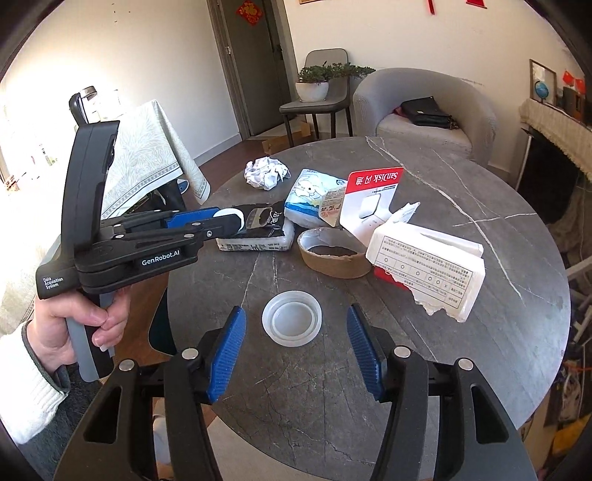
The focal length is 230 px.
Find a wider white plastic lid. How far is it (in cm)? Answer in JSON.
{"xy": [292, 316], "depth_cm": 15.6}
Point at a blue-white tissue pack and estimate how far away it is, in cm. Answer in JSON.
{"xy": [305, 197], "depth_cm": 20.6}
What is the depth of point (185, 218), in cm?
19.6
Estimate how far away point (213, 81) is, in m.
1.711
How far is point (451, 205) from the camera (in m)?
0.217
